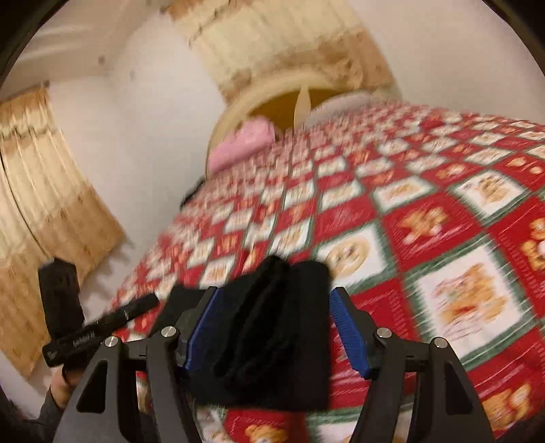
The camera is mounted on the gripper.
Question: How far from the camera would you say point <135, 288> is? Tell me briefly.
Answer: Maybe 0.58 m.

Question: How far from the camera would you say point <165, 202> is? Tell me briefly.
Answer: Maybe 2.04 m.

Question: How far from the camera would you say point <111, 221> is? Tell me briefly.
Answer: Maybe 1.31 m.

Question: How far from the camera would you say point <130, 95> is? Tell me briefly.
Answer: Maybe 1.55 m.

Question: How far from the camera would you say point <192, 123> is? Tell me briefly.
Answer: Maybe 1.75 m.

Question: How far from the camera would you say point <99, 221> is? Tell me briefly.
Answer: Maybe 1.21 m.

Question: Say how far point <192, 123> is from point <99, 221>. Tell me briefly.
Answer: Around 1.26 m, point to point.

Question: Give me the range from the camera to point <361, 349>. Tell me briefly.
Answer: Somewhere near 0.06 m.

